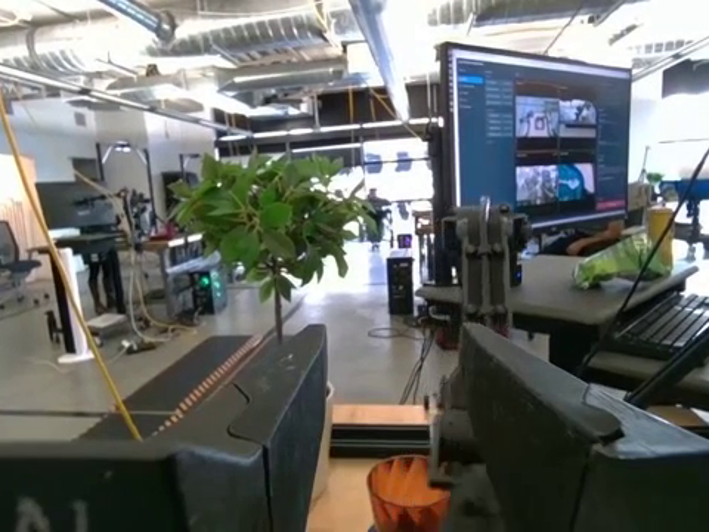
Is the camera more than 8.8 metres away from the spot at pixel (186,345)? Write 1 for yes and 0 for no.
0
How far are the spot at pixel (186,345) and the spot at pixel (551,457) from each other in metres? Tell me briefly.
Approximately 4.26 metres.
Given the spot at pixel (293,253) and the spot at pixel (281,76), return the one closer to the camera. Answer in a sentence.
The spot at pixel (293,253) sits closer.
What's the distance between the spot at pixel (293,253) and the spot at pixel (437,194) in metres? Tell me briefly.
0.60 metres
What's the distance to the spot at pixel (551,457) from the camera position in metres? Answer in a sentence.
I'd estimate 0.07 metres.
